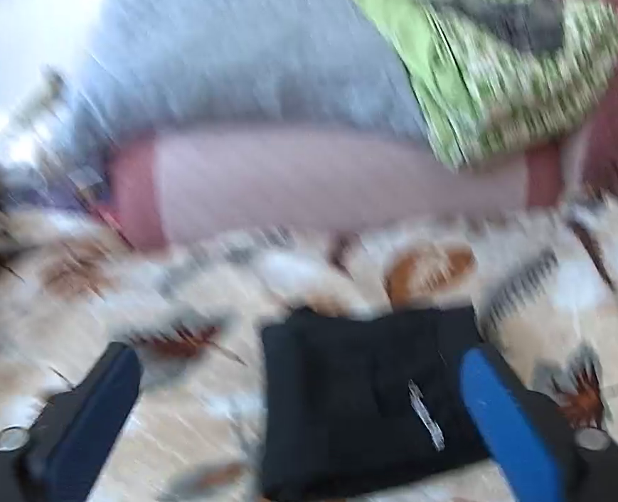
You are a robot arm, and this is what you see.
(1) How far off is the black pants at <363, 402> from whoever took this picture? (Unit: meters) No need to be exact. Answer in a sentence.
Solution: The distance from the camera to the black pants at <363, 402> is 0.30 m.
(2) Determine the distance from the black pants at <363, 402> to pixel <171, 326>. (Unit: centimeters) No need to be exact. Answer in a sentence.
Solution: From the black pants at <363, 402> to pixel <171, 326> it is 25 cm.
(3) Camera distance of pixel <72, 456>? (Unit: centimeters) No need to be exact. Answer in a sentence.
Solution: Along the camera's viewing axis, pixel <72, 456> is 7 cm out.
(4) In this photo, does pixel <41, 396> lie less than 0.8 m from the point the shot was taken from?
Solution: yes
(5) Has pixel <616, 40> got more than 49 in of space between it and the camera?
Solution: no
